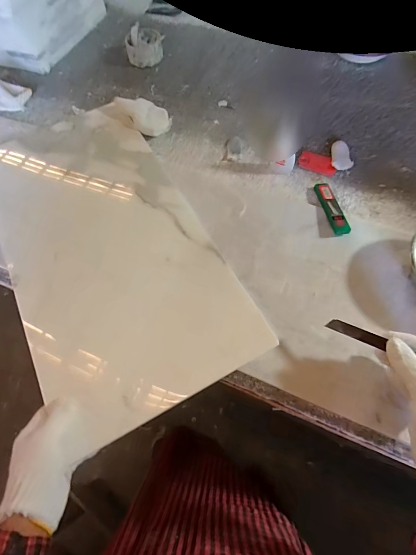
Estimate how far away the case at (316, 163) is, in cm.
58.6
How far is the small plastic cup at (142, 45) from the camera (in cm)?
75.9
